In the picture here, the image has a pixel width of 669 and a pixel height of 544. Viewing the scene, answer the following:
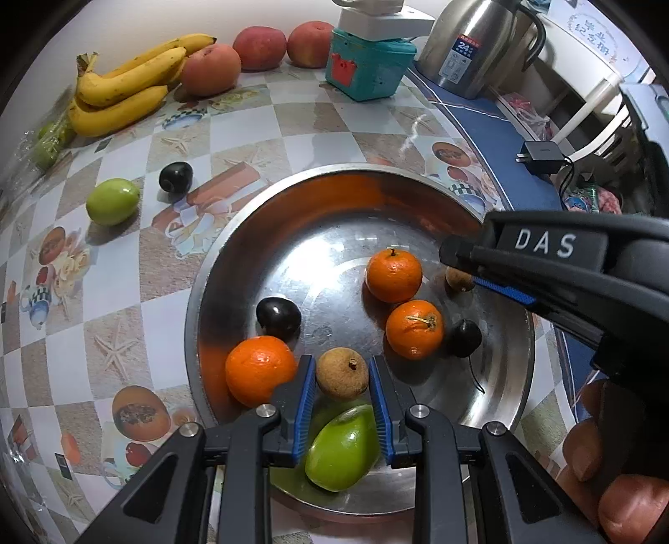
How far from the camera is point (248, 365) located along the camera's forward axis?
0.12 m

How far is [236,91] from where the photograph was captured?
0.21 meters

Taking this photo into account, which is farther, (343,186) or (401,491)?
(343,186)

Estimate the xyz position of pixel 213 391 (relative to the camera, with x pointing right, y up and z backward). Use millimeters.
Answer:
(-66, -51, -117)

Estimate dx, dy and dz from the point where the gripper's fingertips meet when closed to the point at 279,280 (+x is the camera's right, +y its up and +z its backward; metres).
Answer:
(-0.040, 0.044, -0.037)

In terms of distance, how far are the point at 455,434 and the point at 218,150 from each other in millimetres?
256

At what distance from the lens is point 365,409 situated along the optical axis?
13.8 cm

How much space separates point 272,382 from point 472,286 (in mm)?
150

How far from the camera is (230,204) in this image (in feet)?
0.58

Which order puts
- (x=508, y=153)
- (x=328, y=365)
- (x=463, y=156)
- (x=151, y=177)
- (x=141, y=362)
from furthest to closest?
(x=508, y=153)
(x=463, y=156)
(x=151, y=177)
(x=141, y=362)
(x=328, y=365)

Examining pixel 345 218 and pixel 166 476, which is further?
pixel 345 218

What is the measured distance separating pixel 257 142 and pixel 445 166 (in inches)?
7.49

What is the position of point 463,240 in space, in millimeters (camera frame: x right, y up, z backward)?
(66, 29, -124)

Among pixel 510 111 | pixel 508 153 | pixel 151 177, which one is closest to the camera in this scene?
pixel 151 177

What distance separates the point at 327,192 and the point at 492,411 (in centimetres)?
20.4

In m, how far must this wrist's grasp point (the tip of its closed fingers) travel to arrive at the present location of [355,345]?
0.04

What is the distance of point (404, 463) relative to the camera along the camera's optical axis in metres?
0.06

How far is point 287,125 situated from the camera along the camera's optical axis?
0.678 ft

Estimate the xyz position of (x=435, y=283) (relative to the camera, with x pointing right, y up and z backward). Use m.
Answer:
(0.075, 0.009, -0.190)

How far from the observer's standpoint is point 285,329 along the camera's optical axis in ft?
0.47

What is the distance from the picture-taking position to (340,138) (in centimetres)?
21.2

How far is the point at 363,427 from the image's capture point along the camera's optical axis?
0.12 meters

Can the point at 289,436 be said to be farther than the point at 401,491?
No

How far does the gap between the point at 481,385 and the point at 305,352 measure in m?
0.14

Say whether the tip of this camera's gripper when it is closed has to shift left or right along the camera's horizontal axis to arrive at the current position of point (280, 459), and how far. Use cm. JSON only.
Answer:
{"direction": "left", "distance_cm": 1.6}

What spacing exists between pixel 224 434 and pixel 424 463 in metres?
0.06

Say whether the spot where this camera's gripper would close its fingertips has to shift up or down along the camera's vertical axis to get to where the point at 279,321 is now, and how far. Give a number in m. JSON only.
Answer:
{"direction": "up", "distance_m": 0.020}
